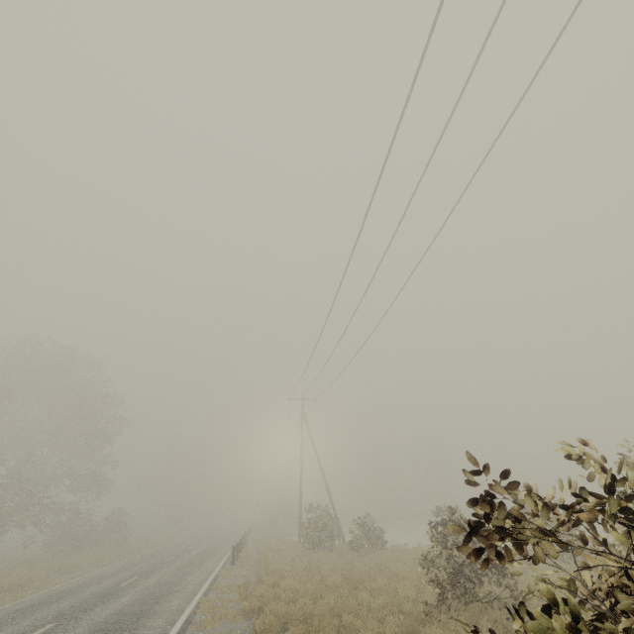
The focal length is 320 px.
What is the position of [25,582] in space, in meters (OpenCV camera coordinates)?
(-15.31, 13.96, 16.64)

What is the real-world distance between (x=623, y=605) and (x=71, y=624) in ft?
43.5

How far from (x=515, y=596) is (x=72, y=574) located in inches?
965

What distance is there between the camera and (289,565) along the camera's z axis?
16.4m

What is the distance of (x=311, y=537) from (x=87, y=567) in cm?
1515

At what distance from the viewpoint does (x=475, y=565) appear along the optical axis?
344 inches

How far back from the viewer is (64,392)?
97.9 feet

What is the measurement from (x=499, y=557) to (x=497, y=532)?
201 millimetres

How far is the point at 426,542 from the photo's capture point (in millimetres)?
27047

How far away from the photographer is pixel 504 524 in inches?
103

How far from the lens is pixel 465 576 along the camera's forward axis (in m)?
8.28

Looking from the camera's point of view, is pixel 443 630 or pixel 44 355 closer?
pixel 443 630

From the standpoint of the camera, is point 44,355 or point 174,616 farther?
point 44,355

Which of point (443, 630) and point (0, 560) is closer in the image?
point (443, 630)

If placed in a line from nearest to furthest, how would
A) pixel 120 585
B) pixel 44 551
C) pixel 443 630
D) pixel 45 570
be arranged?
pixel 443 630 → pixel 120 585 → pixel 45 570 → pixel 44 551

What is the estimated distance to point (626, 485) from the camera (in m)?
2.46

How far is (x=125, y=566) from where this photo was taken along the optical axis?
19.4 meters

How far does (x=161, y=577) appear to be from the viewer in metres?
15.1

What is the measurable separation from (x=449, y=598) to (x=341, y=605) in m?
3.07

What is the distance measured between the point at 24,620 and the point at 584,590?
1491cm

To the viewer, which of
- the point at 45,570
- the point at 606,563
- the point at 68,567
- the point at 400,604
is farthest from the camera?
the point at 68,567
